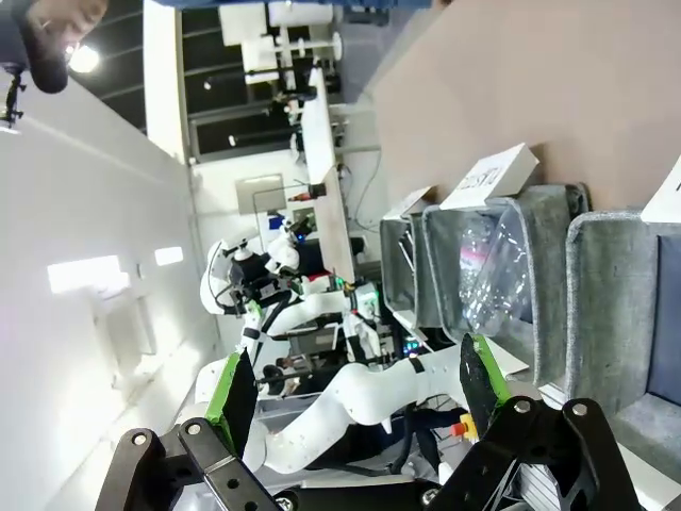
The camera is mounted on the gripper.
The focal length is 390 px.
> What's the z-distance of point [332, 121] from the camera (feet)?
6.2
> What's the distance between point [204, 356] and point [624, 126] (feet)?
16.7
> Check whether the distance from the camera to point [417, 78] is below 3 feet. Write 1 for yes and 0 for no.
1
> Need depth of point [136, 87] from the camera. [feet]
15.9
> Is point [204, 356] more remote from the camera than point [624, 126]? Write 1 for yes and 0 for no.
1
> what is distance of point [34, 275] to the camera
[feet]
5.5
